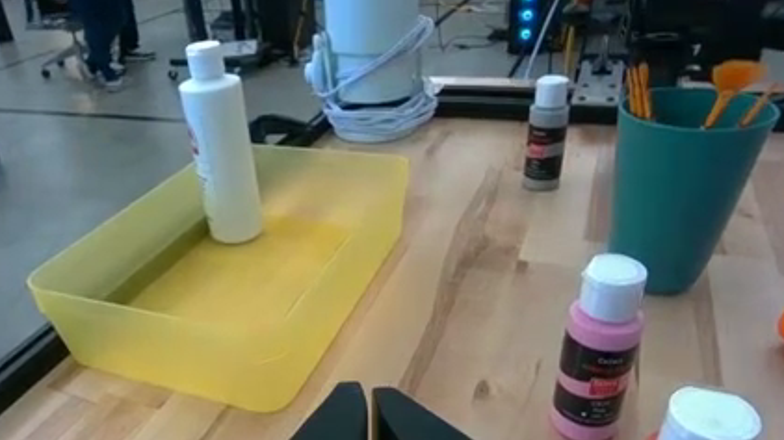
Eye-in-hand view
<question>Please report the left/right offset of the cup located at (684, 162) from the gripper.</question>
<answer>right 206 millimeters</answer>
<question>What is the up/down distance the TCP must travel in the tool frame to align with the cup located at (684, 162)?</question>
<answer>up 15 millimeters</answer>
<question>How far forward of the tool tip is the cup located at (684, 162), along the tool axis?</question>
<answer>260 millimeters</answer>
